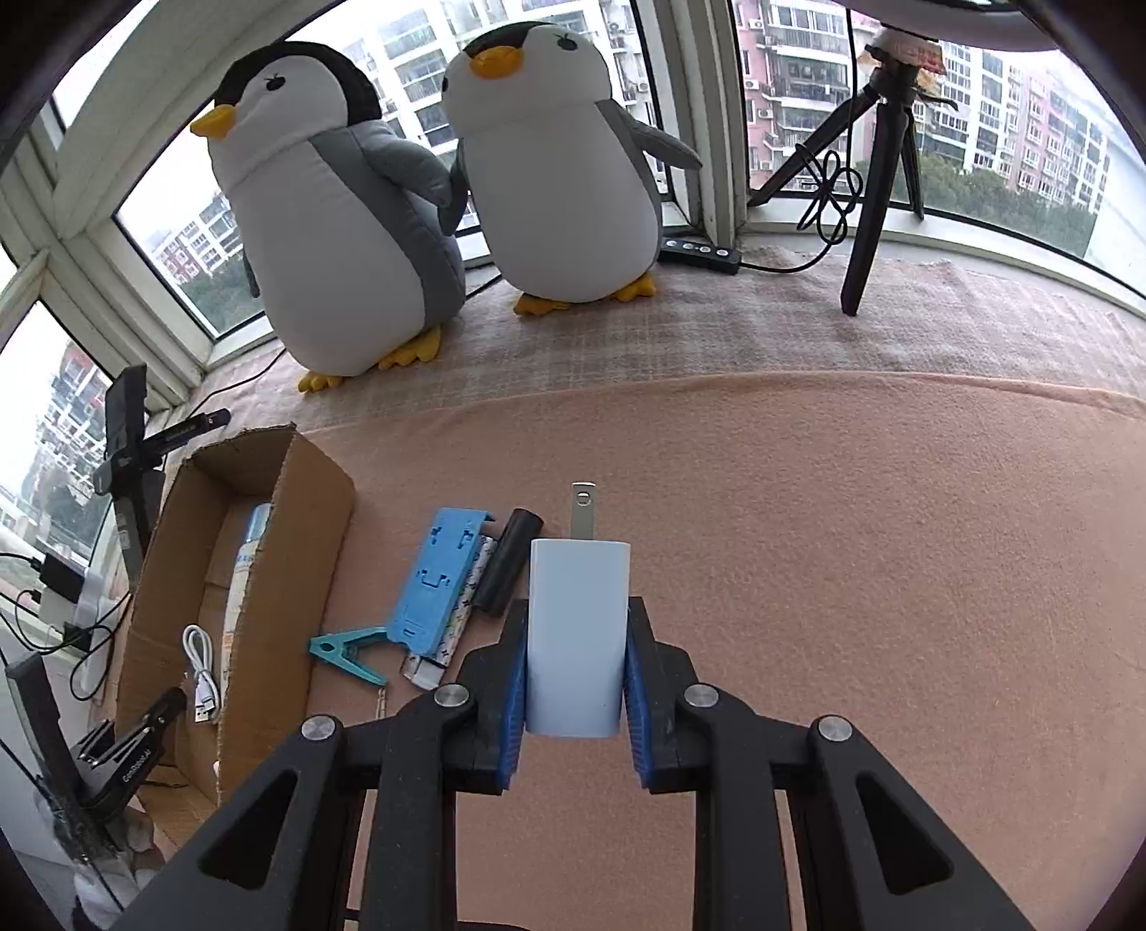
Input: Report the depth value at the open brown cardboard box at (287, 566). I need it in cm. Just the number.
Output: 19.4
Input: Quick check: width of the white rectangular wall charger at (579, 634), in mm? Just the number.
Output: 22
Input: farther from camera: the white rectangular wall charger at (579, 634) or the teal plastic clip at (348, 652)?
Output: teal plastic clip
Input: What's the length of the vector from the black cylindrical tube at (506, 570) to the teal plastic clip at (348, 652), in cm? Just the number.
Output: 10.2
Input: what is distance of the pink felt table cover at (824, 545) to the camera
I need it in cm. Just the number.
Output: 18.2
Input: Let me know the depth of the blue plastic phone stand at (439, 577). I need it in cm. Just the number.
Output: 20.4
